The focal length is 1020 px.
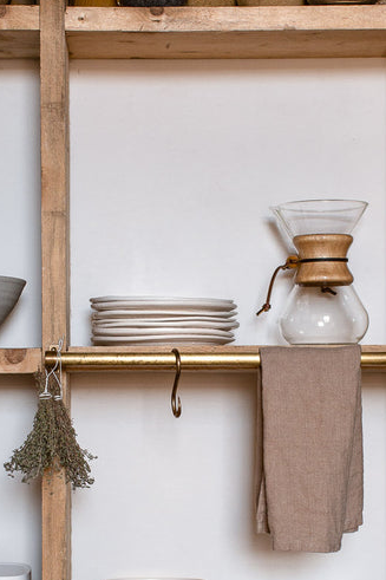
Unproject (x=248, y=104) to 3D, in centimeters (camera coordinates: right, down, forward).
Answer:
(11, -35, 198)

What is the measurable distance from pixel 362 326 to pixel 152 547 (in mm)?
583

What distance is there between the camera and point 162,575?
74.6 inches

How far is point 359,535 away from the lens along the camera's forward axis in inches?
74.6

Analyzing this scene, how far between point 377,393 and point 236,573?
43cm

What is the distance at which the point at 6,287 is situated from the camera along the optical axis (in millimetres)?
1756

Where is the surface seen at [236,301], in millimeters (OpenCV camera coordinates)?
(83, 23, 1938)

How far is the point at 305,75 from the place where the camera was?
1.98 metres

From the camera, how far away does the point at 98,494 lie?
1.91 metres

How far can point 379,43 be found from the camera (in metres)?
1.85

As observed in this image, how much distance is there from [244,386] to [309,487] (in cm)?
32

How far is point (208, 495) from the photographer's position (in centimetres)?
191

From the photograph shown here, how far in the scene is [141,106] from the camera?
6.49 ft

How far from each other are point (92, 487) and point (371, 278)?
658mm

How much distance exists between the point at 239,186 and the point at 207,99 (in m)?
0.17

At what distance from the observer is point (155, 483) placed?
75.2 inches

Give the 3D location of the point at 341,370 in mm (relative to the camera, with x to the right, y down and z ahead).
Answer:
(242, 131, 1655)

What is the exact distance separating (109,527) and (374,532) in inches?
19.8
